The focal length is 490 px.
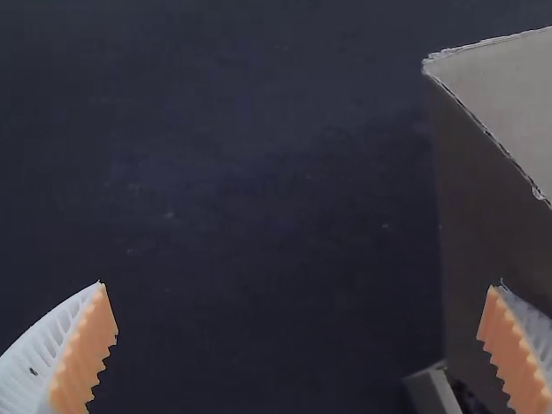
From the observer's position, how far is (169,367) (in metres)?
0.276

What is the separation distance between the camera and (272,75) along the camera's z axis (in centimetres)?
35.9

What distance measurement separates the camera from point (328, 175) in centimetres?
31.8

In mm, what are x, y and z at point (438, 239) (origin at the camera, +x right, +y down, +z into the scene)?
(101, 20, 292)

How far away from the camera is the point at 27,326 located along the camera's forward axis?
294 millimetres

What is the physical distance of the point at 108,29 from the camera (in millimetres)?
409

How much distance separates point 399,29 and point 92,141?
26.3cm

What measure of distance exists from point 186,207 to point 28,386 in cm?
23.5

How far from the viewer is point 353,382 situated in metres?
0.262

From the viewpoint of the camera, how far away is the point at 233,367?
27.2cm

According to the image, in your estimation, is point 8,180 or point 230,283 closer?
point 230,283

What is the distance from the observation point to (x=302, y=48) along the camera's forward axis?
0.369 meters

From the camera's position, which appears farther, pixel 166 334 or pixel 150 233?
pixel 150 233

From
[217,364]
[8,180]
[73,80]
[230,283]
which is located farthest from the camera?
[73,80]

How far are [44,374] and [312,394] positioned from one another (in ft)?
0.647

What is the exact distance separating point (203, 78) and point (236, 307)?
0.181 m

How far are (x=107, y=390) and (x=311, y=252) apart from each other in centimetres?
15.9

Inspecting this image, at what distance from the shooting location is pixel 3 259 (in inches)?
12.54

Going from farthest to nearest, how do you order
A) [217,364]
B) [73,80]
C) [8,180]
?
[73,80] > [8,180] > [217,364]

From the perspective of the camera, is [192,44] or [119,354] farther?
[192,44]

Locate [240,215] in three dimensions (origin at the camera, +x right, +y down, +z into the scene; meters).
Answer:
(-0.023, 0.005, 0.313)

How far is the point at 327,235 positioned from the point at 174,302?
10.4 cm

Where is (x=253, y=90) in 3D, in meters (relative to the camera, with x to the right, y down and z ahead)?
(-0.017, -0.086, 0.354)
